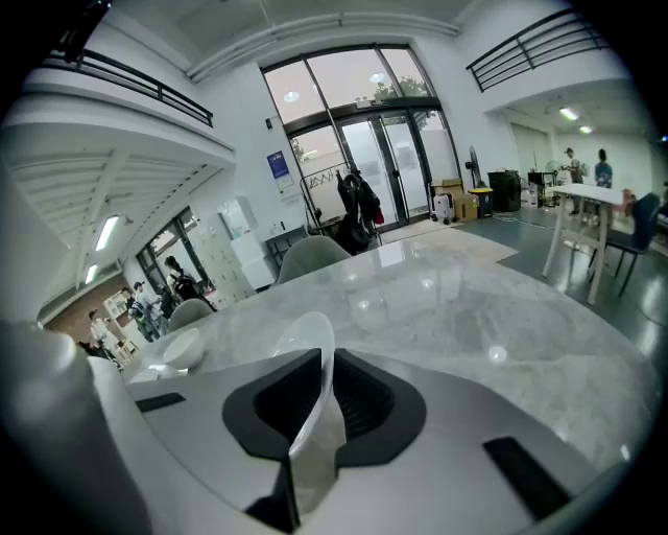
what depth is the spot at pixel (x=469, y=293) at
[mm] I'd say 185 mm.
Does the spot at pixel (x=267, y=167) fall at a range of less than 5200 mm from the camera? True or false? True
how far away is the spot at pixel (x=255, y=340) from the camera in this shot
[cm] About 26.6 cm from the camera.
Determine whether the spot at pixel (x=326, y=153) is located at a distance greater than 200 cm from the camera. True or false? True
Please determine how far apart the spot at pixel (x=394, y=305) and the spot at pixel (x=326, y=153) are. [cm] I'd say 340.1 cm.
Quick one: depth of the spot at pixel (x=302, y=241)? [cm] It's 77.3 cm away.
